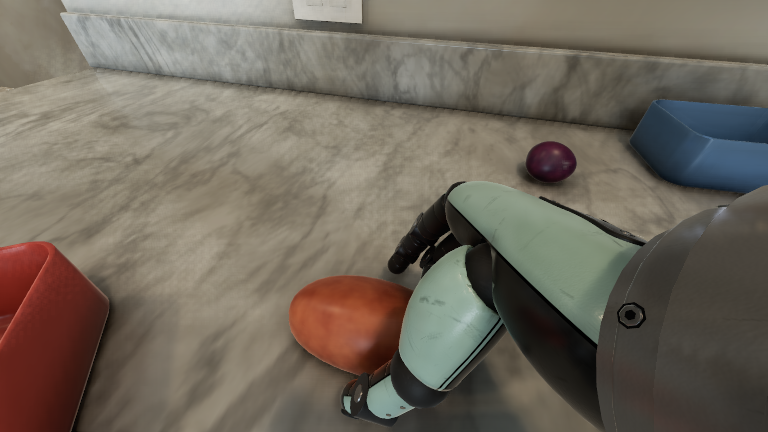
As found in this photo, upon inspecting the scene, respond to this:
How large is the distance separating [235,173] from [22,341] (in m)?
0.233

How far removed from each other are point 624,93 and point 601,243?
502 millimetres

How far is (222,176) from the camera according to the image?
340 millimetres

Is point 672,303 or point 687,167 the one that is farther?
point 687,167

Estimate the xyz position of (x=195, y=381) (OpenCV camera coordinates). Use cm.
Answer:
(-11.2, 9.9, 17.6)

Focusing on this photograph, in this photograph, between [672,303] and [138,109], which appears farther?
[138,109]

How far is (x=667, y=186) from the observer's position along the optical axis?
1.124 ft

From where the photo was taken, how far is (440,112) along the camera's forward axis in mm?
496

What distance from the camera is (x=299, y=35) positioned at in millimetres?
492

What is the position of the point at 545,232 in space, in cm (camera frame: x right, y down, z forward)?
(4.0, 0.4, 7.3)

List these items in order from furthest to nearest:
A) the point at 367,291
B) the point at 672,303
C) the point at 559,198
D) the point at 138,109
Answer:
the point at 138,109 > the point at 559,198 > the point at 367,291 > the point at 672,303

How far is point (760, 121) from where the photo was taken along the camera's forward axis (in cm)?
38.2

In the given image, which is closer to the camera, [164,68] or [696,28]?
[696,28]

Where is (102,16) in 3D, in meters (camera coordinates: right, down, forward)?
(-0.540, -0.383, 0.567)

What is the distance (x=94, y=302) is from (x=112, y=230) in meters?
0.107

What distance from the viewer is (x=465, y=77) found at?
467 mm

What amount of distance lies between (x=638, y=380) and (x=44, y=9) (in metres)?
3.853

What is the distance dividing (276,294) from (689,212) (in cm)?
41.2

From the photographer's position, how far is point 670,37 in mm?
391

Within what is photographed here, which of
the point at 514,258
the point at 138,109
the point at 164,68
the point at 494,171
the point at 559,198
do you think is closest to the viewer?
the point at 514,258

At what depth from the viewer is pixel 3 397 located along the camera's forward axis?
0.413 ft

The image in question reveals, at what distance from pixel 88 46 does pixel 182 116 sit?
15.38 inches

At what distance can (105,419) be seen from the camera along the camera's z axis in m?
0.161
